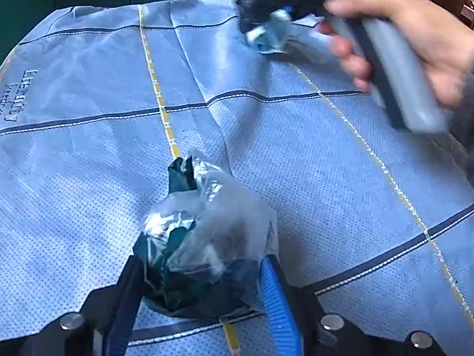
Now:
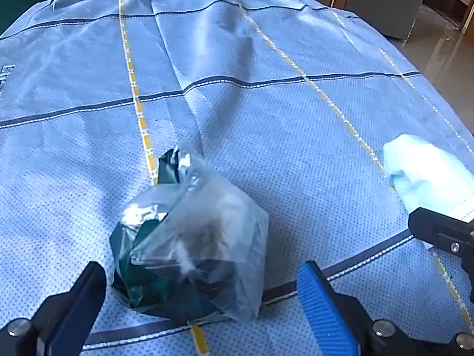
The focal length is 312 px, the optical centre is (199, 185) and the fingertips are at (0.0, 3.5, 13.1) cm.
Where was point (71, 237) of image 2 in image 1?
[104, 239]
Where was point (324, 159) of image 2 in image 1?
[340, 171]
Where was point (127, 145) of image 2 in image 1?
[156, 152]
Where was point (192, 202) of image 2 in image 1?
[218, 208]
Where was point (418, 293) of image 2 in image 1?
[426, 296]
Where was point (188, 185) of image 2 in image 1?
[209, 192]
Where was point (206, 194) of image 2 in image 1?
[229, 201]
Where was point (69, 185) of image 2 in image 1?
[100, 189]
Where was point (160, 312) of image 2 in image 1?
[197, 309]
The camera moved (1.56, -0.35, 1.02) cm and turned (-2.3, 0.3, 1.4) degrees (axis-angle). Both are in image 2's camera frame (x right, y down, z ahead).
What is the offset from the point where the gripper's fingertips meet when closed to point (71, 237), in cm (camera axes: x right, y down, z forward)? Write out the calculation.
Same point in image 1: (104, 239)
Lens distortion: too large to triangulate
Depth ~ 15.1 cm
Right of the camera ~ -6.7 cm
Down from the camera ~ 2.7 cm
From the fingertips = (right, down, depth) - fingertips = (-6.7, 2.7, 15.1) - (0.0, 3.5, 13.1) = (-6.7, -0.8, 2.0) cm
Between the fingers? no
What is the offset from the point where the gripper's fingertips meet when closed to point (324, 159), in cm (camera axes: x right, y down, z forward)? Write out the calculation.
Same point in image 1: (340, 171)
Lens distortion: too large to triangulate
Depth ~ 19.8 cm
Right of the camera ~ 8.4 cm
Down from the camera ~ -1.7 cm
From the fingertips = (right, down, depth) - fingertips = (8.4, -1.7, 19.8) - (0.0, 3.5, 13.1) = (8.4, -5.2, 6.7) cm
Between the fingers? no
